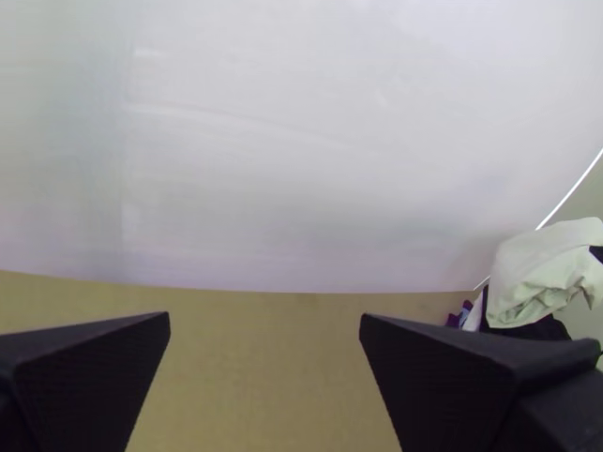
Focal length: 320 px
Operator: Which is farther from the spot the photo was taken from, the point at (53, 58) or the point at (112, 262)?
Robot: The point at (112, 262)
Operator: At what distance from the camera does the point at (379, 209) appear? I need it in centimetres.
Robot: 65.5 cm
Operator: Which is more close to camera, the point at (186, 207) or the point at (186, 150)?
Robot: The point at (186, 150)
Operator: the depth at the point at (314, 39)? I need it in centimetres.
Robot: 37.8 cm
